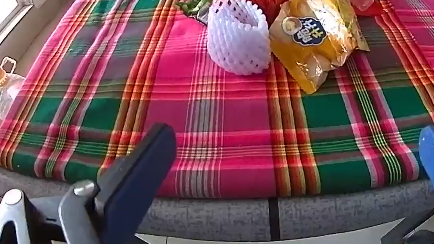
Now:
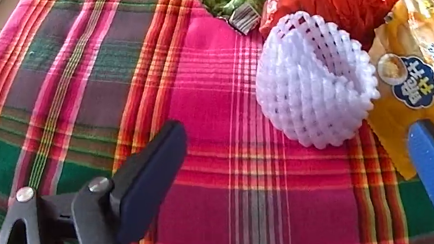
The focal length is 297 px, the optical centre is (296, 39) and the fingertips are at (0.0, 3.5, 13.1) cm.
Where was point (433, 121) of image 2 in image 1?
[324, 54]
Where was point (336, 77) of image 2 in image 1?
[244, 24]
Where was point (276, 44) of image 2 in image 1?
[213, 15]
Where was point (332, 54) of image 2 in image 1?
[242, 13]
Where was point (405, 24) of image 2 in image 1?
[303, 0]
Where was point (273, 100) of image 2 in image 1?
[213, 46]
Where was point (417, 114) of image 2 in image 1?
[309, 49]
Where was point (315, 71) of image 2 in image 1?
[231, 22]
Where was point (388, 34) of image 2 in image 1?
[290, 6]
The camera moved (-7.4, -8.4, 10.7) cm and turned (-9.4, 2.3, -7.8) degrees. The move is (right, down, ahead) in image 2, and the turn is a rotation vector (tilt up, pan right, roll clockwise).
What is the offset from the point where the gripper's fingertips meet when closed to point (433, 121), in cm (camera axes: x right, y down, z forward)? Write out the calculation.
Match in image 1: (324, 54)
Lens distortion: too large to triangulate
Estimated depth ≈ 17.2 cm
Right of the camera ≈ 8.9 cm
Down from the camera ≈ 5.2 cm
Offset = (right, down, depth) - fingertips = (8.9, 5.2, 17.2) - (0.0, 3.5, 13.1) = (8.9, 1.7, 4.1) cm
If I closed now, would that point be between the fingertips? no
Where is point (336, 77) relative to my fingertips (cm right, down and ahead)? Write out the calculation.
Match in image 1: (244, 24)
Lens distortion: small
With the camera's turn undone = (244, 24) rotated by (9.4, -2.3, 7.8) degrees = (236, -34)
Parallax in y = -34 - 77 = -111 px
Pixels from centre = -34 - 39 = -73 px
Depth = (focal length × move down - pixels from centre × move ahead) / parallax = (297 × (-8.4) - (-73) × 10.7) / (-111) = (-2494.8 - (-781.1)) / (-111) = -1713.7 / (-111) = 15.4 cm
Right of the camera = (x - centre x) × depth / focal length = (336 - 296) × 15.4 / 297 = 2.1 cm
Down from the camera = (y - centre y) × depth / focal length = (77 - 39) × 15.4 / 297 = 2.0 cm
Offset = (right, down, depth) - fingertips = (2.1, 2.0, 15.4) - (0.0, 3.5, 13.1) = (2.1, -1.5, 2.3) cm
If I closed now, would that point be between the fingertips? no
